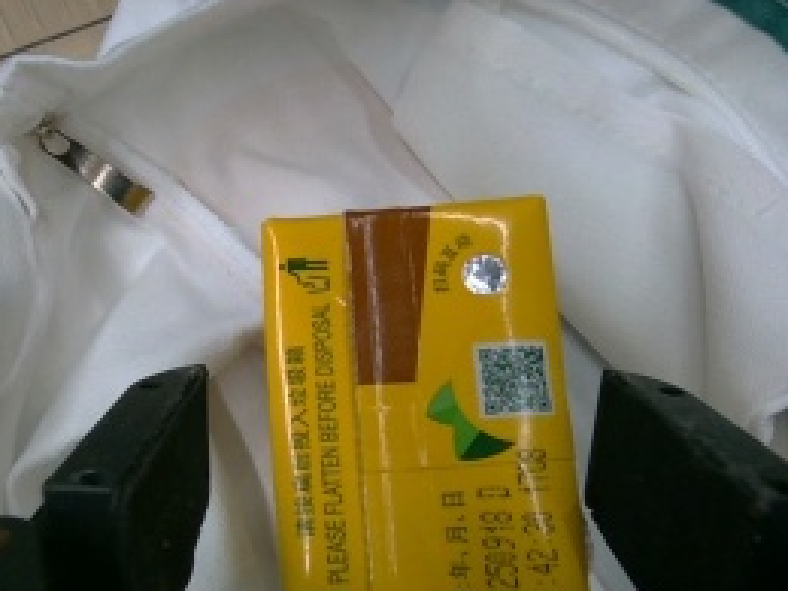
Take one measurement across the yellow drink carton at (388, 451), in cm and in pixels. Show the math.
True size ≈ 3.9 cm
Edge pixels: (272, 461), (572, 436)
Apparent size = √((572 − 272)² + (461 − 436)²) = 301 px
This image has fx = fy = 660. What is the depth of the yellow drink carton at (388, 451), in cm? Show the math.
Depth = focal length × true size ÷ apparent size = 660 × 3.9 ÷ 301 = 8.6 cm
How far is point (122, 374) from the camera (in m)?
0.155
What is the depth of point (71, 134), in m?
0.177
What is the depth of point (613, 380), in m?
0.093
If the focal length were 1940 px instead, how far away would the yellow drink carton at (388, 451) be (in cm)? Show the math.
Depth = focal length × true size ÷ apparent size = 1940 × 3.9 ÷ 301 = 25.1 cm
